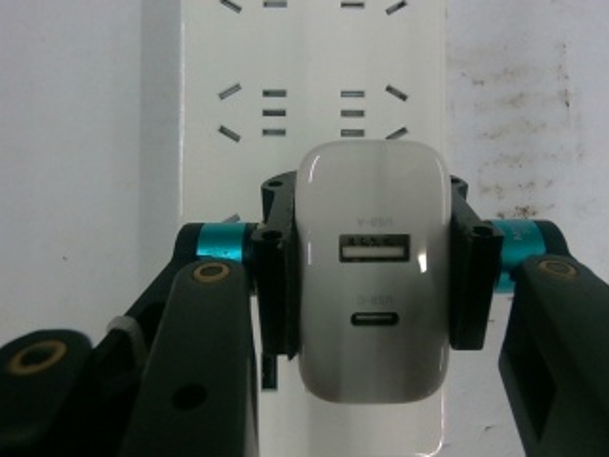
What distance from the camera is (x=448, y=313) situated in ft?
0.303

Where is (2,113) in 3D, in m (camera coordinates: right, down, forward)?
(-0.117, -0.045, 0.166)

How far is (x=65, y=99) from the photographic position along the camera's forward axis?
165 millimetres

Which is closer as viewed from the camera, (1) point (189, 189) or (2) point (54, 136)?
(1) point (189, 189)

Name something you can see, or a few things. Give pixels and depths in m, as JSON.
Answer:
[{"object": "white charger", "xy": [372, 273], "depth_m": 0.090}]

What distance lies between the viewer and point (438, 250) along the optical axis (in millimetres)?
90

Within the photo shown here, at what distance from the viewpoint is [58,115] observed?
16.5cm

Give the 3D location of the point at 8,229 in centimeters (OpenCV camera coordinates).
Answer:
(-11.4, 0.0, 16.5)

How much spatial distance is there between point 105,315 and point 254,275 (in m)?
0.101

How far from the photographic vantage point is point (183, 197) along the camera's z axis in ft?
0.437

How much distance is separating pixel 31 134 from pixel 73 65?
3.1 cm

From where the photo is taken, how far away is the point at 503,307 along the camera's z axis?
0.522 feet

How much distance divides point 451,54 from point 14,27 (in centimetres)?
17.2

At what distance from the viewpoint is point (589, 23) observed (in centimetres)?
16.0

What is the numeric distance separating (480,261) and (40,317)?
0.532 feet

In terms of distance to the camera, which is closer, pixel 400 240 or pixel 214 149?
pixel 400 240

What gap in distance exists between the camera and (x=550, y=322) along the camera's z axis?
0.200 feet

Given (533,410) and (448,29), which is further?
(448,29)
